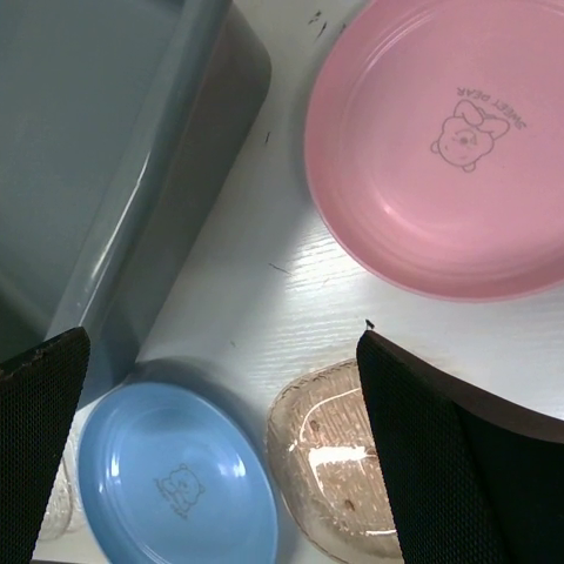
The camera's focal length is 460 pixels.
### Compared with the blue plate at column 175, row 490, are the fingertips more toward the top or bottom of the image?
Top

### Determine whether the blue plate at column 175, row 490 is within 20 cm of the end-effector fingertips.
No

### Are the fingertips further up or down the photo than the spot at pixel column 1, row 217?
Down

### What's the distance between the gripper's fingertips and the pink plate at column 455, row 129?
Around 22.2 cm

